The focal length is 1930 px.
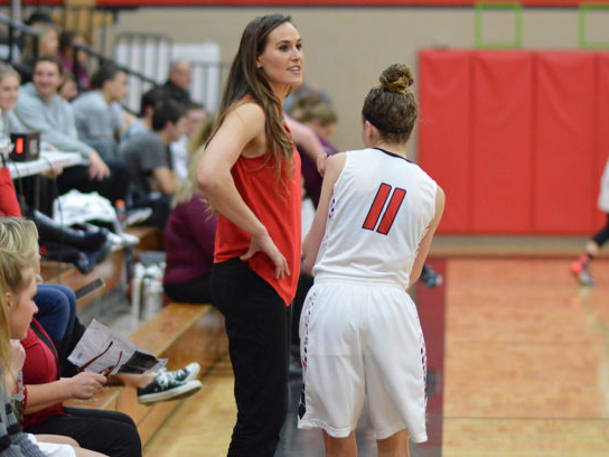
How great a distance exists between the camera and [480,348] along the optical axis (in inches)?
427

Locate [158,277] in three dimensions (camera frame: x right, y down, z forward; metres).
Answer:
(-0.84, 0.28, 11.11)

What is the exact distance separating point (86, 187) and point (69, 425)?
637 centimetres

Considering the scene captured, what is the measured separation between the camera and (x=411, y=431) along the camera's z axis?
193 inches

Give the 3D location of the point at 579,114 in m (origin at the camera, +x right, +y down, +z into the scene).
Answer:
(2.83, -1.17, 19.79)

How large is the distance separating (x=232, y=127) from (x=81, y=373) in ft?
2.63

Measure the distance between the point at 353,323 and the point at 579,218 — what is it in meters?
15.5

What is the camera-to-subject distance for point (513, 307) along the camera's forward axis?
43.5 ft

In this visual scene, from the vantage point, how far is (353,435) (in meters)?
5.08

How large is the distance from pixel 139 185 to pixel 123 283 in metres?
2.74

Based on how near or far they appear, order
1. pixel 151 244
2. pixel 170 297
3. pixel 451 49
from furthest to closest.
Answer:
pixel 451 49
pixel 151 244
pixel 170 297

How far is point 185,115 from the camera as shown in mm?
13717

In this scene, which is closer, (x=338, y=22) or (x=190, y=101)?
(x=190, y=101)

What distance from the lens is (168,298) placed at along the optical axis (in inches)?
408

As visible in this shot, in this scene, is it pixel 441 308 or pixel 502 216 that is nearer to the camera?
pixel 441 308

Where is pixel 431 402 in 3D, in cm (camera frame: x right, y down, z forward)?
(57, 79, 870)

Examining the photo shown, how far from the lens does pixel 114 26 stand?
69.9 feet

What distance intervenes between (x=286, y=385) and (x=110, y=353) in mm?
535

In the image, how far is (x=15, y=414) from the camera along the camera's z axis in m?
4.37

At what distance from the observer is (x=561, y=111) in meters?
19.8

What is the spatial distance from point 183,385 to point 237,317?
187 centimetres

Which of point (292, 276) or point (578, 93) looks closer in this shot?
point (292, 276)

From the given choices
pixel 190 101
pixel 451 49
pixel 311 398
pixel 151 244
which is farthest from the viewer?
pixel 451 49
